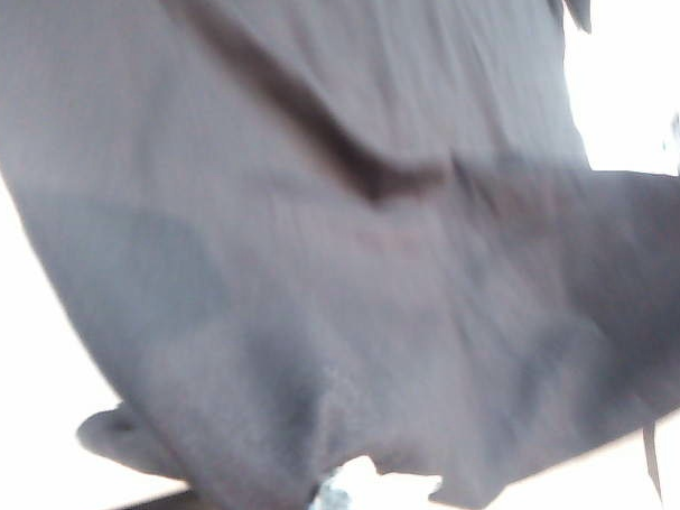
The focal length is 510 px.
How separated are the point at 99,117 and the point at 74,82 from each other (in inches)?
0.58

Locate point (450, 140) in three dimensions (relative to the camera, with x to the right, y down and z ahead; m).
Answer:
(0.072, -0.074, 0.328)

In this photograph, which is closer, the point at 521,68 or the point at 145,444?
the point at 145,444

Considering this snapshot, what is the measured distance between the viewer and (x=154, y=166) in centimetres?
20.8

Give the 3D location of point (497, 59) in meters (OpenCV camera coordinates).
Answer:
(0.119, -0.146, 0.379)

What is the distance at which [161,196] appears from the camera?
0.208 metres

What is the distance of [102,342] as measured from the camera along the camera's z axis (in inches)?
7.17

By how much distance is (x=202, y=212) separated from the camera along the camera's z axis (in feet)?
0.712

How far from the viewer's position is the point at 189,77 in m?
0.224

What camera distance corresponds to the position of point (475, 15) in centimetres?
36.7

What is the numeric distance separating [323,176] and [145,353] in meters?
0.125

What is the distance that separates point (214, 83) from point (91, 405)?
14.2 centimetres

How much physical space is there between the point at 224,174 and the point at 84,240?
6.5cm

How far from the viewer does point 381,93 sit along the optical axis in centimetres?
29.3

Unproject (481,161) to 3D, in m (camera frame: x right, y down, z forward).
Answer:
(0.096, -0.063, 0.342)

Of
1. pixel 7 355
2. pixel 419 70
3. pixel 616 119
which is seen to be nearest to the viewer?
pixel 7 355

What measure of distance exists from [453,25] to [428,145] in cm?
10.0

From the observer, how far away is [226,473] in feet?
0.601

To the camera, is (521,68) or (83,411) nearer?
(83,411)

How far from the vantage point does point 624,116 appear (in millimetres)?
524

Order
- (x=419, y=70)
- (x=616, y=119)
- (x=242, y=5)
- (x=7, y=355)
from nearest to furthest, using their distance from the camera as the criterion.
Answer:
(x=7, y=355), (x=242, y=5), (x=419, y=70), (x=616, y=119)

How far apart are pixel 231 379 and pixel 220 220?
6.8 cm
